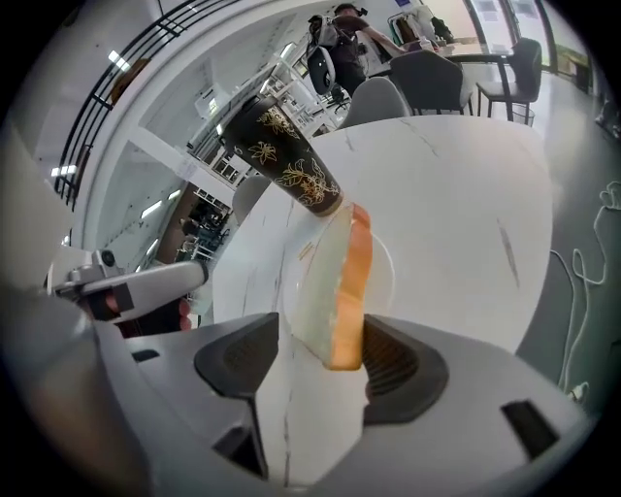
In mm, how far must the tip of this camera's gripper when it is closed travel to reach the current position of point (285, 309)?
112

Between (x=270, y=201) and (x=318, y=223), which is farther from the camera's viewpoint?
(x=270, y=201)

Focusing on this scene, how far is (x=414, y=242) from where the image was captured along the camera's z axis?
0.139m

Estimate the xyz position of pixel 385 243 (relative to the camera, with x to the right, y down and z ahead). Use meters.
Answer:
(0.083, -0.003, 0.160)

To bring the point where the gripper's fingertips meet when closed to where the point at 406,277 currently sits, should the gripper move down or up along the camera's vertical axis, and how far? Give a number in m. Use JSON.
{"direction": "up", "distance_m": 0.022}

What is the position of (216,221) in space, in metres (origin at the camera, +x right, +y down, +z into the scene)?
(-3.340, -0.823, 4.428)

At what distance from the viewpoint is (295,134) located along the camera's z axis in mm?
153

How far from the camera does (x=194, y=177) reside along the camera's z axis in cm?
152.3

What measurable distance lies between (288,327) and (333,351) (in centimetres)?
13.3

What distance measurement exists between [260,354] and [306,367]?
10.0cm

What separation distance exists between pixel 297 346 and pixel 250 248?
300 millimetres

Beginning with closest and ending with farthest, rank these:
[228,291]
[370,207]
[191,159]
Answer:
1. [370,207]
2. [228,291]
3. [191,159]

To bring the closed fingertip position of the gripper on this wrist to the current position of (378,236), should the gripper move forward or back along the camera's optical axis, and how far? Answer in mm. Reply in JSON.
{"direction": "forward", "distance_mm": 63}

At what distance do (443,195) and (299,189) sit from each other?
7.33 inches

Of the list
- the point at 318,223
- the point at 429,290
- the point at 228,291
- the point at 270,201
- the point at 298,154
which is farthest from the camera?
the point at 270,201

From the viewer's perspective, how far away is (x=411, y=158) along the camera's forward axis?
0.601ft

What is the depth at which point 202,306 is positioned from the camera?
282.6 cm

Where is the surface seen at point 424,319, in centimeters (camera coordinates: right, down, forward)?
(9.7, 6.6, 10.3)

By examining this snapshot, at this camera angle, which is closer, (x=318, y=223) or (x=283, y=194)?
(x=318, y=223)

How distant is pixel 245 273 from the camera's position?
346 mm

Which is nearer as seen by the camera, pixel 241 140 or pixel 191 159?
pixel 241 140

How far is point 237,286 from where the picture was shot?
0.348 meters

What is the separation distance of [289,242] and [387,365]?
24.7 cm

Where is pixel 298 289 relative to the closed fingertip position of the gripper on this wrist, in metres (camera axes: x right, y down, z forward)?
(-0.016, 0.010, 0.097)

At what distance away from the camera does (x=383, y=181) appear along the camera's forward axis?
201mm

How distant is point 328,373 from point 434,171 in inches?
11.13

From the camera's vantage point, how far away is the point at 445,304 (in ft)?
0.319
